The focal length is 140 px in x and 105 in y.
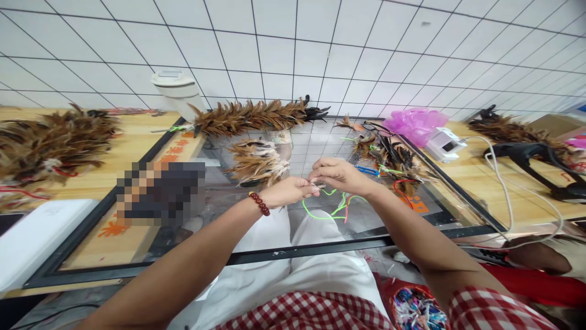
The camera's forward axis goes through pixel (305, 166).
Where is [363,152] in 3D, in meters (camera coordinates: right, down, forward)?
(0.181, -0.059, 0.451)

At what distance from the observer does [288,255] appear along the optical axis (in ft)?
0.77

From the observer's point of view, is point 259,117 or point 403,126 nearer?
point 259,117

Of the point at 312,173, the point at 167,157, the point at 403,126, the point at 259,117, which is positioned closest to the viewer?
the point at 312,173

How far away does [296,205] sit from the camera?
1059 mm

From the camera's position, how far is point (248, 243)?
0.40 meters

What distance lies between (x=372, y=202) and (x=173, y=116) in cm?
71.4

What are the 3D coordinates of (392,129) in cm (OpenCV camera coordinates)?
(35.1, -19.8, 57.8)

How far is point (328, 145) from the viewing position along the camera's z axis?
0.83 meters

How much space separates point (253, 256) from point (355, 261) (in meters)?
0.34

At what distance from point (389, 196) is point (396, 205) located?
0.075 feet

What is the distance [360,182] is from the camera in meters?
0.26

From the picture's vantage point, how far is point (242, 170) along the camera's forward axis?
1.107ft

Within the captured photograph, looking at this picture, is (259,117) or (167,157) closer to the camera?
(167,157)

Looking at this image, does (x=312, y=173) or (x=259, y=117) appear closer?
(x=312, y=173)

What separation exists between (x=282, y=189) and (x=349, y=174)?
12.1 cm

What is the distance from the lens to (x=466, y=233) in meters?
0.30

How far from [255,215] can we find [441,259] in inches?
11.35

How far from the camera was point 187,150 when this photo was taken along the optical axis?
391mm

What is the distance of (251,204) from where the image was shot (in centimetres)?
22.0

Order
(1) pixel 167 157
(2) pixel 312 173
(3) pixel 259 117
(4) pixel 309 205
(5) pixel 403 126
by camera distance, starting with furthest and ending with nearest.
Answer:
(4) pixel 309 205
(5) pixel 403 126
(3) pixel 259 117
(1) pixel 167 157
(2) pixel 312 173

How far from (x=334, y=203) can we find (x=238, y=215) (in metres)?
1.09

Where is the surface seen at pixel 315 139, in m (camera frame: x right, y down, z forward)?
(0.055, -0.190, 0.762)
